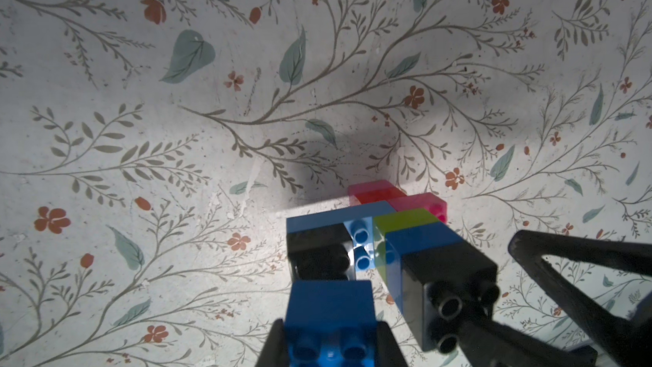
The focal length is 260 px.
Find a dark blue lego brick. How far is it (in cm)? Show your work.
Position in the image: (331, 315)
Edge pixels: (286, 335), (375, 335)
Size in pixels = 375 - 286 = 89 px
Physical size ≈ 3.0 cm
Depth = focal length · physical size / size in pixels = 260 · 3.0 / 89 = 8.8 cm
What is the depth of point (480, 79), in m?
0.206
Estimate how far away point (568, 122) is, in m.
0.243
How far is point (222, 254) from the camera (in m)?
0.186
